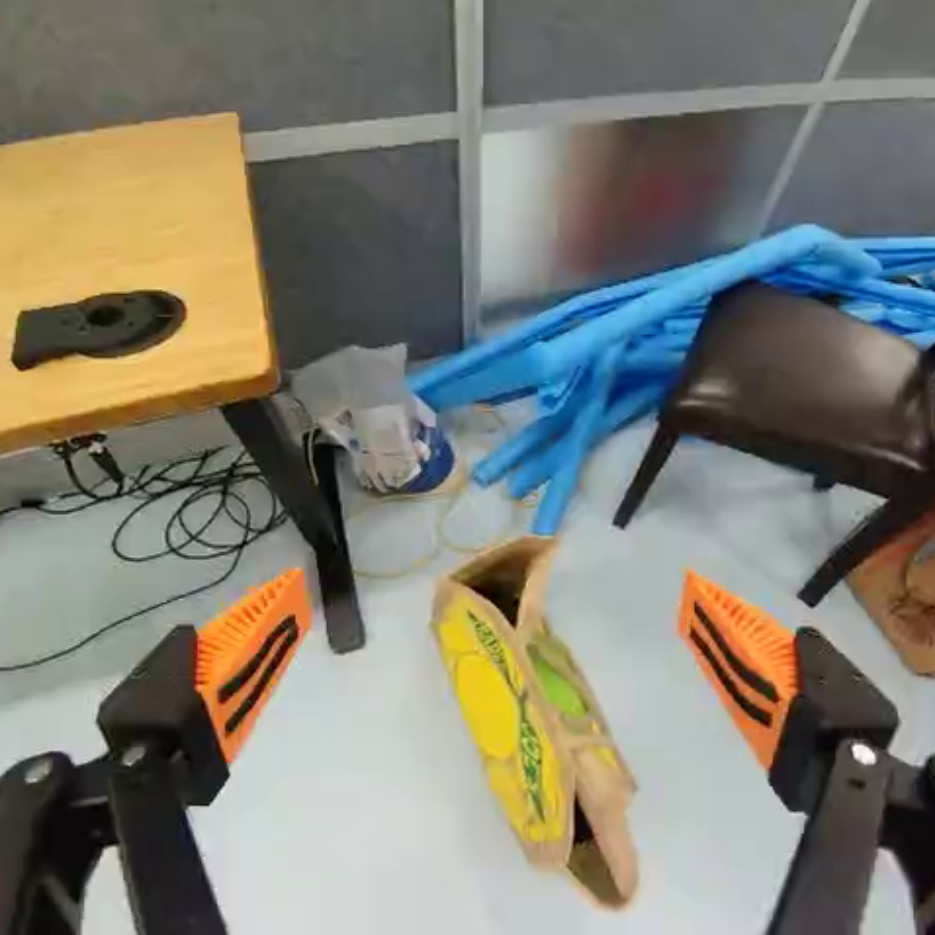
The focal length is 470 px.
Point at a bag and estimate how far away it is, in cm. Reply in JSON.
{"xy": [534, 720], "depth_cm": 64.7}
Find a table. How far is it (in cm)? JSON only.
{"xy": [67, 288], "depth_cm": 42.9}
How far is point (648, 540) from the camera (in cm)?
110.6
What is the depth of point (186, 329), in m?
0.40
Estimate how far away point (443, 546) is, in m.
1.08
